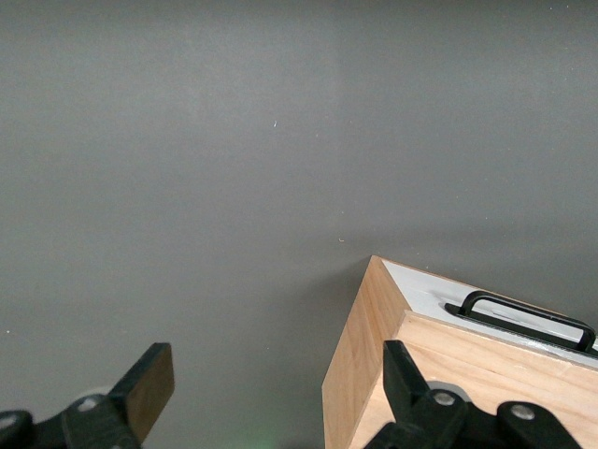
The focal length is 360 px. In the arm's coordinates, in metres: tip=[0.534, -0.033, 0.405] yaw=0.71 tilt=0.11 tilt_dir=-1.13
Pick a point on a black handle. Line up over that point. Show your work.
Black handle: pixel (563, 318)
Spot straight below the gripper: (303, 217)
Error right in the image ≈ 0.312 m
Error up in the image ≈ -0.101 m
Image right, in the arm's axes = (cos(yaw), sin(yaw)) = (cos(0.71), sin(0.71)) = (0.758, 0.652)
Image up, in the arm's axes = (-sin(yaw), cos(yaw)) = (-0.652, 0.758)
Move = error right × image right + error up × image up = 0.312 × (0.758, 0.652) + (-0.101) × (-0.652, 0.758) = (0.302, 0.127) m
Target = tip + move = (0.534, -0.033) + (0.302, 0.127) = (0.836, 0.094) m
Distance to move = √(0.302² + 0.127²) = 0.328 m
Already lined up (within 0.02 m)? 0.328 ≥ 0.02, so no
